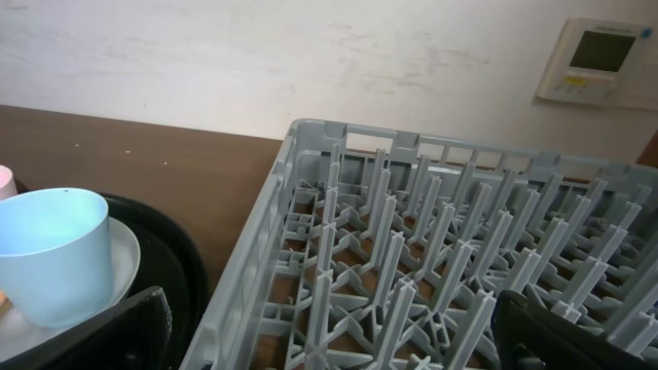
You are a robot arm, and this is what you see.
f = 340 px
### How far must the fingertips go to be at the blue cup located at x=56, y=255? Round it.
20 centimeters

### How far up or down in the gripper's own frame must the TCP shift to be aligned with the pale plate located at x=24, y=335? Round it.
down 13 centimeters

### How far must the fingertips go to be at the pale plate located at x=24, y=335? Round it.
28 centimeters

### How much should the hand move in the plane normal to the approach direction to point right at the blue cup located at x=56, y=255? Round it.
left 17 centimeters, down 5 centimeters

